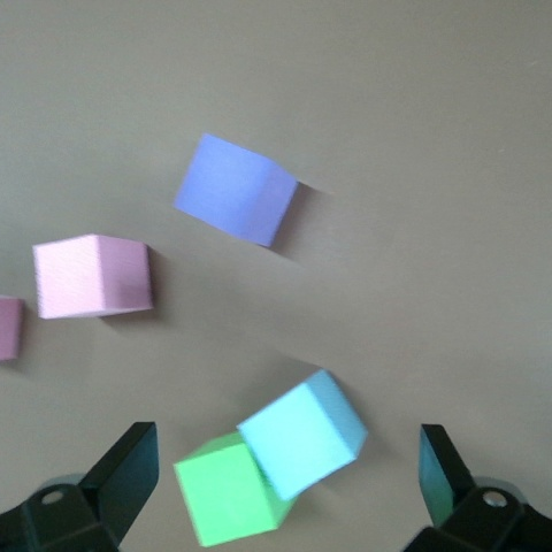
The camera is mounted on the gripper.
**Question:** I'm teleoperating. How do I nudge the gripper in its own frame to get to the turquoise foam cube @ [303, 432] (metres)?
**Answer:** right: 0.001 metres; down: 0.052 metres; forward: 0.133 metres

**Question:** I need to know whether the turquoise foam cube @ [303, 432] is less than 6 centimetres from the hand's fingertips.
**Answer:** no

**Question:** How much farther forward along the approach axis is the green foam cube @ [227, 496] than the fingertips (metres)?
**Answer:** 0.141 metres

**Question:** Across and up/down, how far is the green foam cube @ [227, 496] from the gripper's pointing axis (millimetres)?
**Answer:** left: 53 millimetres; down: 103 millimetres

